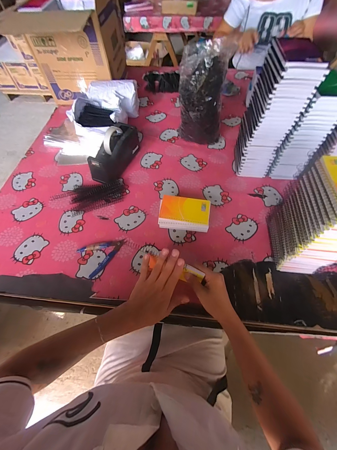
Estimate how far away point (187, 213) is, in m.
0.513
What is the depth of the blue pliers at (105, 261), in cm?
50.4
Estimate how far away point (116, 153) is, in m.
0.590
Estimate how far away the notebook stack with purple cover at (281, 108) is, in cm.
54.6
